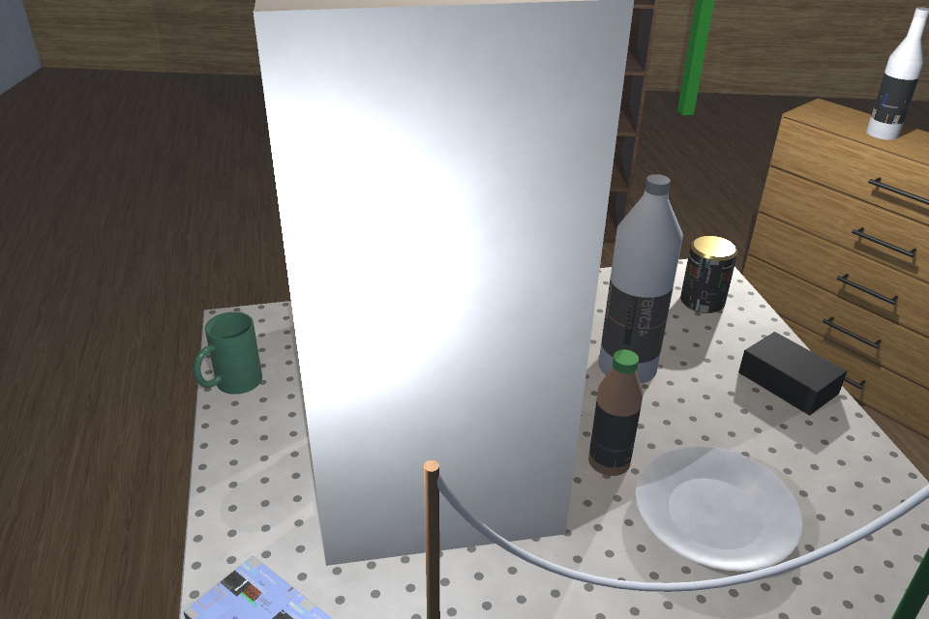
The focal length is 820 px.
Operator: Distance between the plate near [719, 508] and pixel [731, 476] please
A: 11.0cm
B: 5.7cm
C: 2.9cm
Robot: B
Operator: What's the length of the vector from the box near [792, 372] to the bottle near [642, 280]?
A: 26.8cm
B: 121.5cm
C: 57.1cm
D: 258.6cm
Robot: A
Operator: Camera-to-pixel [731, 476] range?
A: 168.2cm
B: 65.6cm
C: 105.0cm
Robot: C
